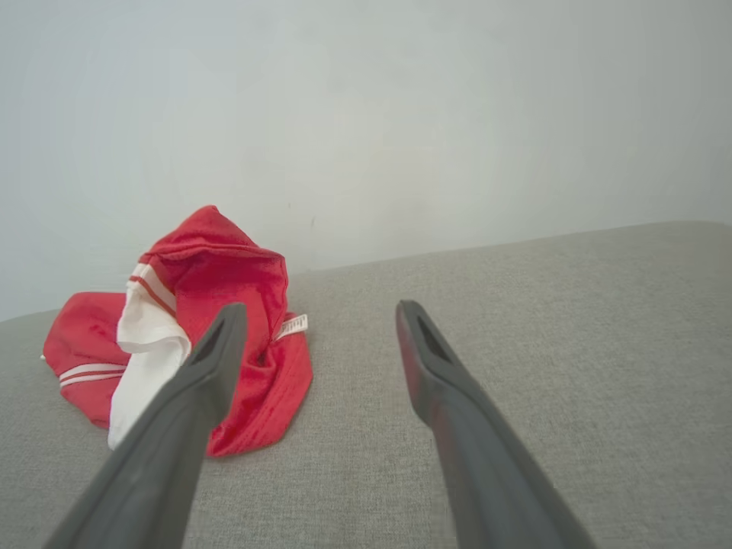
How far is the point at (71, 376) from where the picture was taken? -> 28.1 centimetres
How far is the point at (285, 365) from where the picture was taken? -> 24.9 centimetres
How far is the point at (723, 354) from where the picture was taken? -> 23.5 centimetres
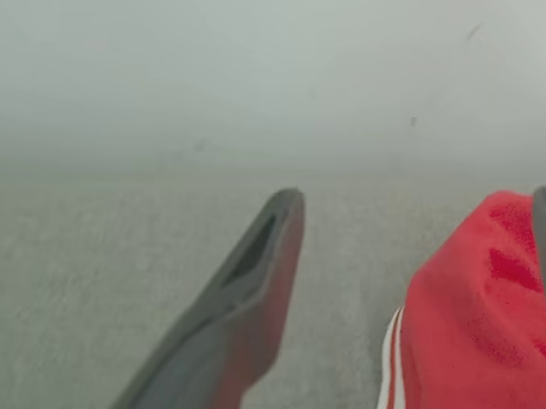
How far is the point at (468, 117) from where the picture was taken? -> 48.5 centimetres
How far is the point at (140, 245) from where the picture was taken? -> 24.8 centimetres
How far is the point at (451, 1) from where the picture was taken? -> 40.7 centimetres
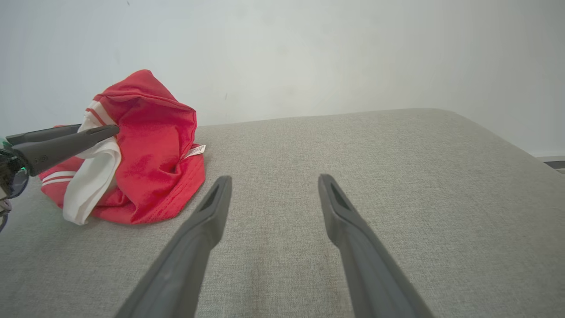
How far is the point at (442, 252) from where the picture was taken? -> 16.3 centimetres
How far is the point at (355, 165) from where the picture was taken? -> 25.3 centimetres
How far is the point at (240, 91) from where the picture was taken? -> 58.4 centimetres
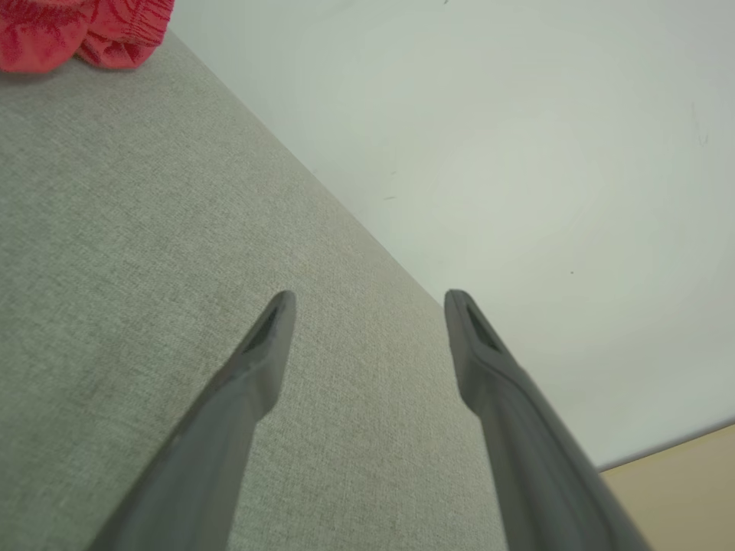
How far is the point at (383, 481) from where the picture was taken? -> 22.3 centimetres
How far is the point at (125, 102) from where the picture was taken? -> 20.9 centimetres
How far is the point at (638, 410) from where the picture was taken? -> 105.9 centimetres
